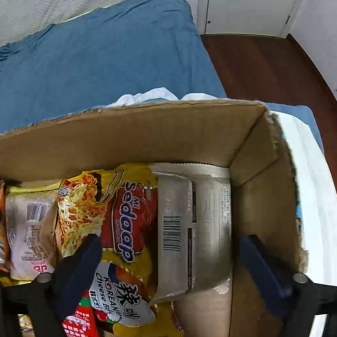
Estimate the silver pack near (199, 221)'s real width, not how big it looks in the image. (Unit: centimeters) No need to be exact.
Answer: 6 cm
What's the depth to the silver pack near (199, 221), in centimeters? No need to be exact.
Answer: 14 cm
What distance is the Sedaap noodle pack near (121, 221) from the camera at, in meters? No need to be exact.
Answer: 0.15 m
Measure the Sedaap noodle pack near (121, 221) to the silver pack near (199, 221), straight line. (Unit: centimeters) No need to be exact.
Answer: 6 cm
